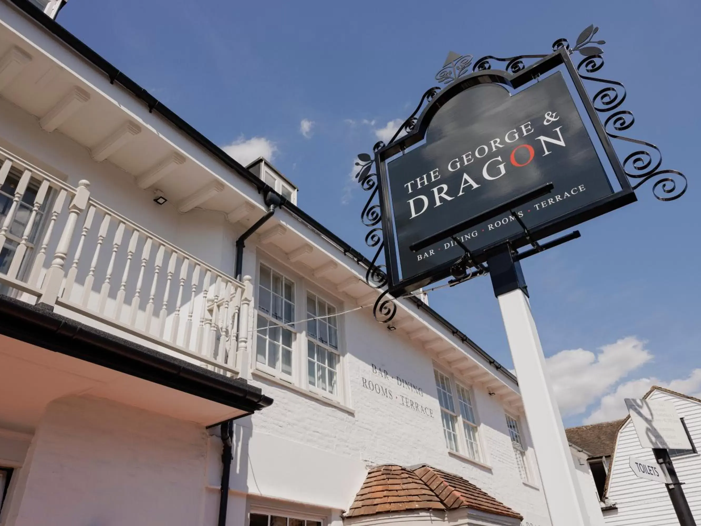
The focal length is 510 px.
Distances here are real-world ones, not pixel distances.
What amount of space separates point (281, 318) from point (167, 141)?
2.93 m

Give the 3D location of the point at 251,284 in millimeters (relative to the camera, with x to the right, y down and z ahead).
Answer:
(-1225, 263, 6432)

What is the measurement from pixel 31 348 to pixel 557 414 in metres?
3.87

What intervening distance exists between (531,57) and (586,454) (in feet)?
57.2

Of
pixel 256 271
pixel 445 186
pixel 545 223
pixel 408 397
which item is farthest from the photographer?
pixel 408 397

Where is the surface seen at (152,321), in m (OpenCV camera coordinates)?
(-2.43, 0.72, 6.39)

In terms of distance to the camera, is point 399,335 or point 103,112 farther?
point 399,335

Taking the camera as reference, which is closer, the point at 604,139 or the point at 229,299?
the point at 604,139

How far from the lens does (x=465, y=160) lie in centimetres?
477

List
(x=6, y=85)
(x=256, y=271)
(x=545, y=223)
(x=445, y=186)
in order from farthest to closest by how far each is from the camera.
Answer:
(x=256, y=271), (x=6, y=85), (x=445, y=186), (x=545, y=223)

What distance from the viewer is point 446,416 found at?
1108 centimetres

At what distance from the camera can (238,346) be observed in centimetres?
569

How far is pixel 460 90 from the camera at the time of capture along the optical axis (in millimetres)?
5251

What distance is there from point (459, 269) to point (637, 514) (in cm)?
1962

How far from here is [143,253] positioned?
539 cm

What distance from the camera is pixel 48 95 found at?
5822mm

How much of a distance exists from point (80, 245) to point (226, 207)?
2839 millimetres

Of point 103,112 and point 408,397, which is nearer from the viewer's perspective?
point 103,112

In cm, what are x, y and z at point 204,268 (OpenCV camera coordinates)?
(-169, 7, 602)

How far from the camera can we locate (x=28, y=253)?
547 cm

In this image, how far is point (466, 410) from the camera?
40.0ft

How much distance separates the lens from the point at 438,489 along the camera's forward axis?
23.4 feet

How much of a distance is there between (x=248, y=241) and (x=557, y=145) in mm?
4694
